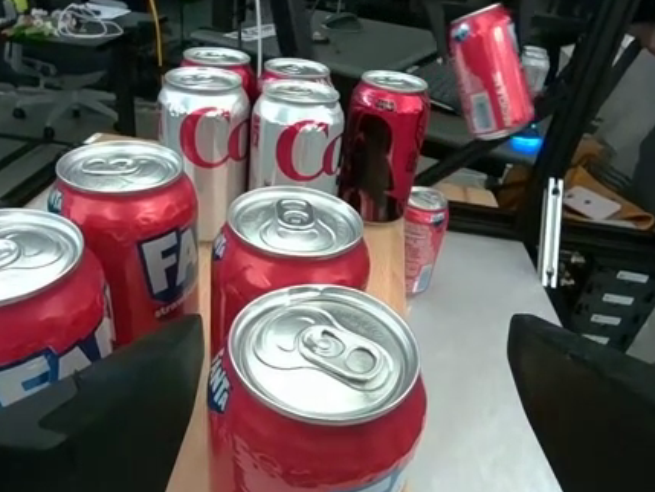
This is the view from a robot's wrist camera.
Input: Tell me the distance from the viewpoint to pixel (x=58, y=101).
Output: Looks like 3335 mm.
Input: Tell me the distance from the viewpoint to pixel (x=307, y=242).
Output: Looks like 186 mm.
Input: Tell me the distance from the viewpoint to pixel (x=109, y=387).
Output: Looks like 70 mm.
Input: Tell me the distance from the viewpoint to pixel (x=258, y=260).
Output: Looks like 179 mm.
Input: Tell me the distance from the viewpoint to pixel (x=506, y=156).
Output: Looks like 913 mm.
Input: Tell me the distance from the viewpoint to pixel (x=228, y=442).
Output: Looks like 131 mm.
